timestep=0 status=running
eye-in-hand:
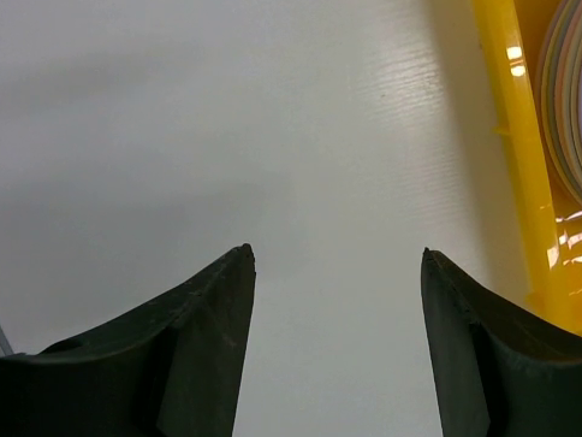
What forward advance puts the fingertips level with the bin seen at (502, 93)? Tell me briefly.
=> About 130 mm.
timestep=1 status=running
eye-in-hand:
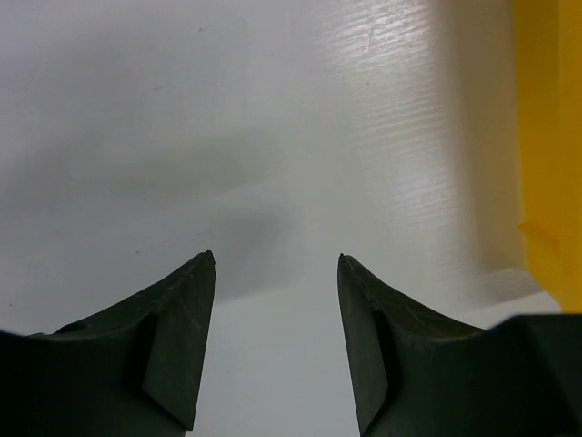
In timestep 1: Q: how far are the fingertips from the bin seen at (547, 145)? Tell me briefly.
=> 131 mm away.
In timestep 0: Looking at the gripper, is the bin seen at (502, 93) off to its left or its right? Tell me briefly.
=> Right, as far as I can tell.
